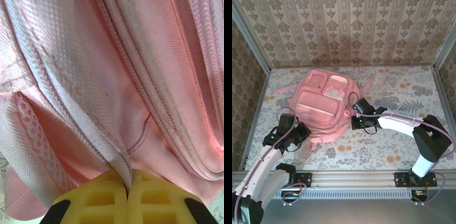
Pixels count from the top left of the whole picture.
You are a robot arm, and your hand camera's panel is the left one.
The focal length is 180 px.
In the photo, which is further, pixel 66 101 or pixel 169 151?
pixel 169 151

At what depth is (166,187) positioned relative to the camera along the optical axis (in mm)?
70

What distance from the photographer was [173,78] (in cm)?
8.9

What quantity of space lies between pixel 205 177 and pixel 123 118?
0.251 feet

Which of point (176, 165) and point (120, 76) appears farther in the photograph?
point (176, 165)

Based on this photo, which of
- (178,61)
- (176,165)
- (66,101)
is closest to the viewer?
(66,101)

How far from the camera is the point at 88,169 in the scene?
9.7 cm

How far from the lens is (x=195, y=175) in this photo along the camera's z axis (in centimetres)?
12.1

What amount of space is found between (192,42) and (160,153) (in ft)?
0.20

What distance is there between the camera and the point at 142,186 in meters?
0.07

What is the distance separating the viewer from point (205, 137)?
0.11 metres

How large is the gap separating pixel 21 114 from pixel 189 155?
0.307 ft

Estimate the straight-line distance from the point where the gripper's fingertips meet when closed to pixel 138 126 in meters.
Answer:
0.03

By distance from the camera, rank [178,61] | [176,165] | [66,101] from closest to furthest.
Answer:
[66,101] → [178,61] → [176,165]

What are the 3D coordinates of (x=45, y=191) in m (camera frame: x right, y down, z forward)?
(-0.030, 0.036, 0.085)

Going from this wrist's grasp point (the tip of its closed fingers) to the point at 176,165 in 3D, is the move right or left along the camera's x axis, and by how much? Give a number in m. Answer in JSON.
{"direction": "right", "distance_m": 0.032}

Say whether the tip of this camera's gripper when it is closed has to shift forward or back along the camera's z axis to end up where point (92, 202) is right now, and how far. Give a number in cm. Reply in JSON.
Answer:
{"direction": "back", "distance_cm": 2.1}

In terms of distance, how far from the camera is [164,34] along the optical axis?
8.1cm

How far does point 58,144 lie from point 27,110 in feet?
0.07

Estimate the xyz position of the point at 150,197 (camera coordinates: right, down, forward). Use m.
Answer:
(0.015, 0.034, 0.070)

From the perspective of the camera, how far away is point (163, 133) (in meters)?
0.10

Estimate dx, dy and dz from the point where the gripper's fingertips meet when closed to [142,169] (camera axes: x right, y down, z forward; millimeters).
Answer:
(10, -2, 9)

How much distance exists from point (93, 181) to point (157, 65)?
0.194 ft

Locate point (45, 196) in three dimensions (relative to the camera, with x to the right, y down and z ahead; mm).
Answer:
(-31, 39, 86)

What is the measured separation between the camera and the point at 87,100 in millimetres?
68
